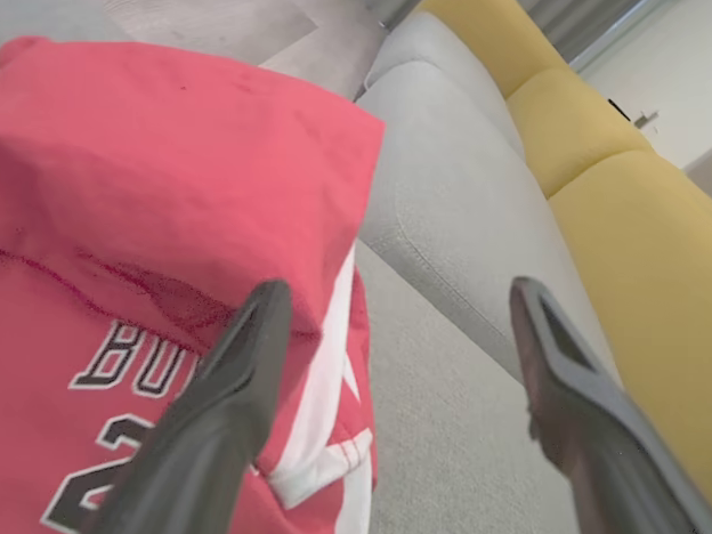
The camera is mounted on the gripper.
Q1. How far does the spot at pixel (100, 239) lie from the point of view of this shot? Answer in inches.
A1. 5.6

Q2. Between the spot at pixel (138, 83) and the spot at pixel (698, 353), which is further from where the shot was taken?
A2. spot at pixel (698, 353)

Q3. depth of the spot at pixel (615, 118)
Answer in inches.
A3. 69.8

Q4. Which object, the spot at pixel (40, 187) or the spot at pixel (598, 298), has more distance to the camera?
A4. spot at pixel (598, 298)

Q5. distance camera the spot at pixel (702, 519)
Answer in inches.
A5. 2.4

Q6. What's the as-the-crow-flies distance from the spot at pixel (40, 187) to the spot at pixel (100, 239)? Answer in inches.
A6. 0.7

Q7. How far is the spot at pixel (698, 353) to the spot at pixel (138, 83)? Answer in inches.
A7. 38.2

